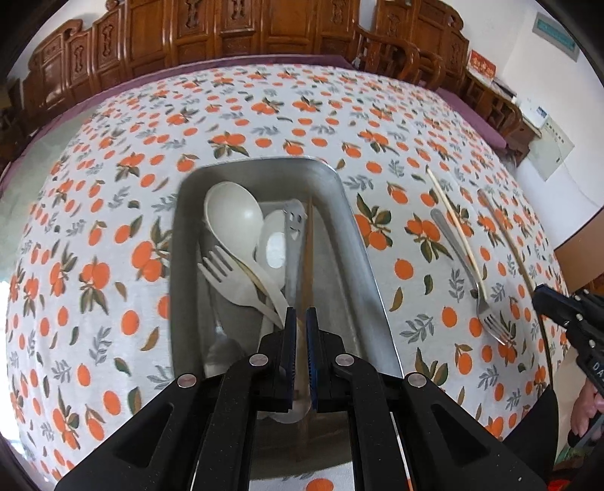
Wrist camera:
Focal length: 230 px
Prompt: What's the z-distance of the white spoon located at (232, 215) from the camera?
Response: 176 mm

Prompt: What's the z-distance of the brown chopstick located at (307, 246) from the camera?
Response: 184 mm

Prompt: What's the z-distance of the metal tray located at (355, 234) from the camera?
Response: 153 mm

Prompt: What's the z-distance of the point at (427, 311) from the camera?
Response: 186 mm

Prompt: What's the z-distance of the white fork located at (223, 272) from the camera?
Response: 160 mm

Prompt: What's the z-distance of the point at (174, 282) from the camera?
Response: 125 mm

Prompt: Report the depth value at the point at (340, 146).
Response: 276 mm

